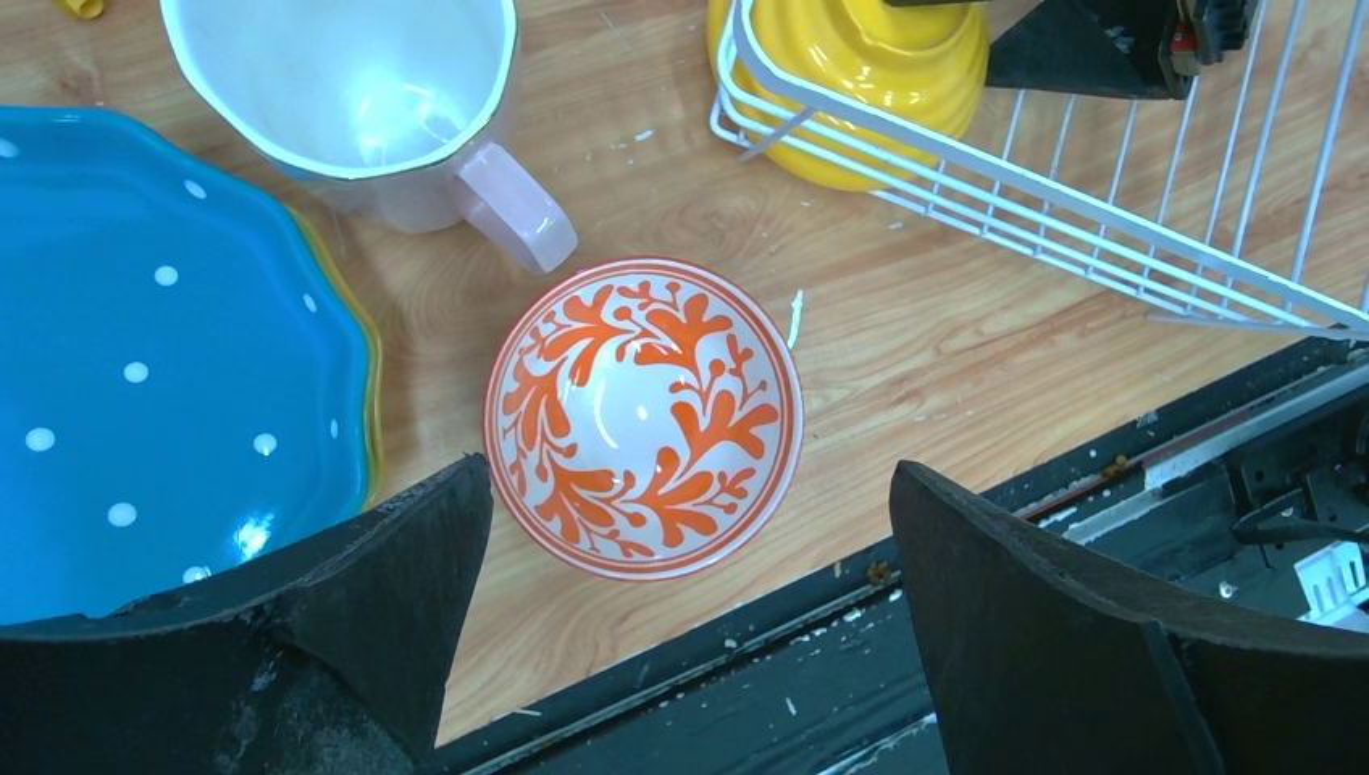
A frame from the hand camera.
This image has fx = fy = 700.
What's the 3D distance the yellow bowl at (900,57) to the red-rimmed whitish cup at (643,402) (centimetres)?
16.6 centimetres.
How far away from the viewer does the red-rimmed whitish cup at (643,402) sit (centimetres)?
29.0 centimetres.
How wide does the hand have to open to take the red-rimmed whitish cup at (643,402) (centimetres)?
11.3 centimetres.
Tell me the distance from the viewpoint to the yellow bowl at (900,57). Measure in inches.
10.3 inches.
